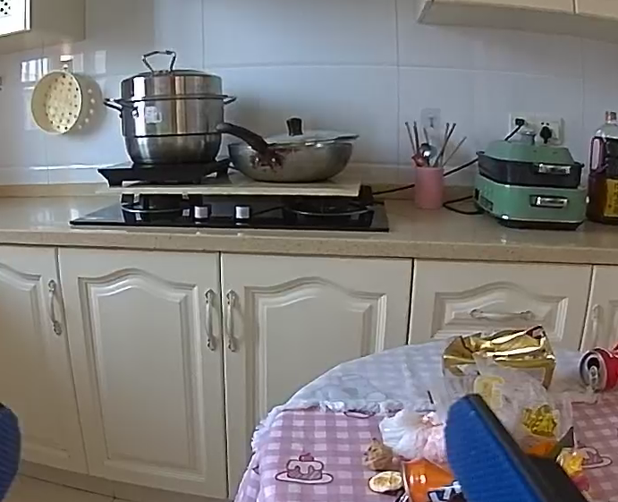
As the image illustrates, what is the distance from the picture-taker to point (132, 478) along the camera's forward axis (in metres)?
1.356

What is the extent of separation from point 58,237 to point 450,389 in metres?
0.960

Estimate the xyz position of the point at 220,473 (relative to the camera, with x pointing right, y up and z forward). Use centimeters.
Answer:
(-21.4, -56.8, 131.7)

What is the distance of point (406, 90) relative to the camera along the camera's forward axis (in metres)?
1.592

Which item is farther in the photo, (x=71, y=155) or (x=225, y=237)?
(x=71, y=155)

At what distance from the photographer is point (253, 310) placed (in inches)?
47.15

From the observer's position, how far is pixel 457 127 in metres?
1.596

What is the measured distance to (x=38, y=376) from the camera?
131.6 cm

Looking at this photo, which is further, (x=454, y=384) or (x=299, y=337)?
(x=299, y=337)

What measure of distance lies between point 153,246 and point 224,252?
6.38 inches

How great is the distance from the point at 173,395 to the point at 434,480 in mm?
970

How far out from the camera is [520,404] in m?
0.511

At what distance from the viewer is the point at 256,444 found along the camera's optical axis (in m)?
0.600

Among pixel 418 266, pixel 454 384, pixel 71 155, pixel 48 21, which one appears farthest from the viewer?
pixel 71 155

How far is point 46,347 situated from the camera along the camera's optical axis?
129.0 centimetres

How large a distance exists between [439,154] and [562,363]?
0.938 metres

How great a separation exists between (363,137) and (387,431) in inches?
48.29

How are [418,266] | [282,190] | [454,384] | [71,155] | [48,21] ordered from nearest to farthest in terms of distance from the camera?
1. [454,384]
2. [418,266]
3. [282,190]
4. [48,21]
5. [71,155]

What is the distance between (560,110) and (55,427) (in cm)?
174.6

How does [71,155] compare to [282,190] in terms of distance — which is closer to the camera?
[282,190]

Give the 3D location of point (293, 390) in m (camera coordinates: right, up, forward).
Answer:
(-0.030, -0.317, 1.235)

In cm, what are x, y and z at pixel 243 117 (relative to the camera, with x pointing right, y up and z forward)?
(-19.6, 41.1, 166.5)

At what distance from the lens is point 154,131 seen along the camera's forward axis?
1.361m
